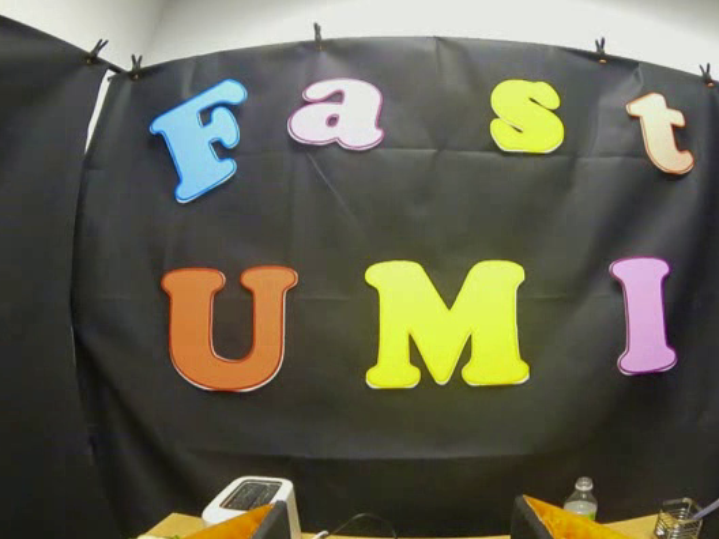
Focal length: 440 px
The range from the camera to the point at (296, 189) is nine hundred twenty-two millimetres.
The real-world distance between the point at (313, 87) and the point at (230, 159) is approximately two hundred eighty-one millimetres.
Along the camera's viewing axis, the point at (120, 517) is seven hundred eighty-four millimetres out.
